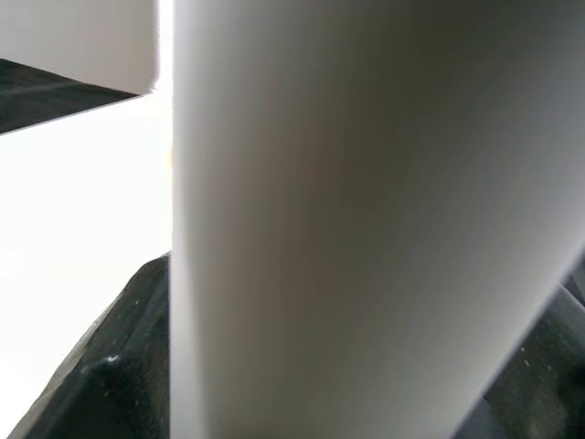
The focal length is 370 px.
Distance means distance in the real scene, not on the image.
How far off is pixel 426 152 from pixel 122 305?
0.054 m

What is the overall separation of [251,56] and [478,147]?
0.032 metres

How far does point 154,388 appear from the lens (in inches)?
2.47

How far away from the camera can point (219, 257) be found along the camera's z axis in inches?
2.24

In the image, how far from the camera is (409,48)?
0.144 feet

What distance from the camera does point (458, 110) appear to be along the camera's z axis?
0.153 ft

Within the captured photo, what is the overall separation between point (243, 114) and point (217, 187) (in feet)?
0.037

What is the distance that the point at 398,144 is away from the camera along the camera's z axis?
0.048 meters

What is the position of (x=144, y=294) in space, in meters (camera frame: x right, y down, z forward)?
(-0.026, 0.014, 0.064)

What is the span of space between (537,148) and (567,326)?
0.101ft

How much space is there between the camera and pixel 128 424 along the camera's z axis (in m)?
0.061

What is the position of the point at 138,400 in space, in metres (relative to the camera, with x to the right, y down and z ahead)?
(-0.025, 0.030, 0.060)

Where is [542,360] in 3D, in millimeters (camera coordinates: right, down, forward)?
(41, 24, 61)

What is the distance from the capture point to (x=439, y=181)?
0.050 metres

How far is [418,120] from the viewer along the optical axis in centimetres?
4.7

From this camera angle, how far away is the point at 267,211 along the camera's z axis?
0.053m
